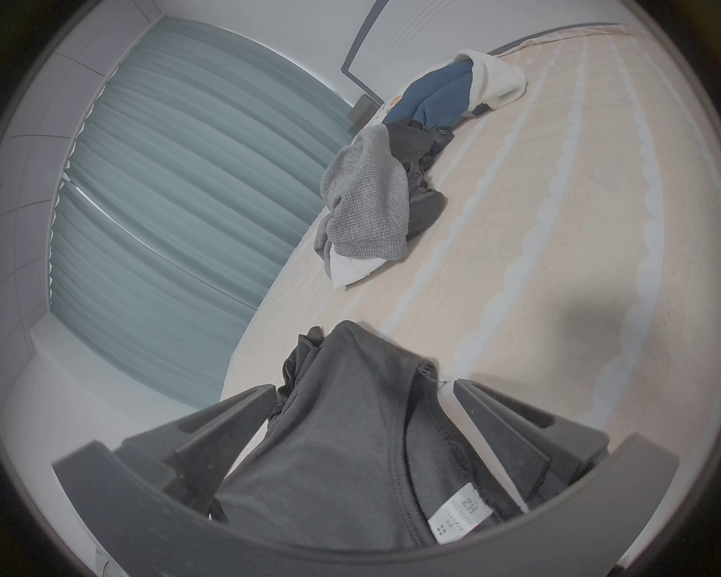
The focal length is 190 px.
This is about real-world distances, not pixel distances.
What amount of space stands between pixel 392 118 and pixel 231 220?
1329mm

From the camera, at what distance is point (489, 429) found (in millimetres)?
58

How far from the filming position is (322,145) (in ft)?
3.97

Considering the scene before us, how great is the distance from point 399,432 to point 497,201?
0.644 feet

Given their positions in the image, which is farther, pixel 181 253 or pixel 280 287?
pixel 181 253

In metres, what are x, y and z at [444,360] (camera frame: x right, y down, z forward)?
(0.056, 0.048, 0.119)

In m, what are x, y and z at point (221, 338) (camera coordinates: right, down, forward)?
(-1.239, 0.450, 1.483)

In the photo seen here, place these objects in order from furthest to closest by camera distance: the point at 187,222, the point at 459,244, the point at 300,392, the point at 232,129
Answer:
the point at 187,222, the point at 232,129, the point at 300,392, the point at 459,244

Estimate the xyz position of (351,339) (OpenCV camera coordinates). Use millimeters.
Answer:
(-8, 49, 181)

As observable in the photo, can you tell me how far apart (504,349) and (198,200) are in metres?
1.66

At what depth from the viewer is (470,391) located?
7.6 cm

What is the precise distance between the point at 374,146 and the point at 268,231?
4.304ft

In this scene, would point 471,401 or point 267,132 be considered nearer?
point 471,401

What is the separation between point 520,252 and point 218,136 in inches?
65.63

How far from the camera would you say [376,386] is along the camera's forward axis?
0.438ft

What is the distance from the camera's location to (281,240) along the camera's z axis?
1343 millimetres

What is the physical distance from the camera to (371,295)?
223 mm

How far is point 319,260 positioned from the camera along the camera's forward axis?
1.616 ft

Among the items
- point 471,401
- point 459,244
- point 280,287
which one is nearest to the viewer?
point 471,401

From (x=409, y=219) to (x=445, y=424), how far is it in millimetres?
182

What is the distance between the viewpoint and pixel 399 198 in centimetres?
18.6

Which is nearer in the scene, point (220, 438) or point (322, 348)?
point (220, 438)

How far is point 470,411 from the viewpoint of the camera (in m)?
0.07
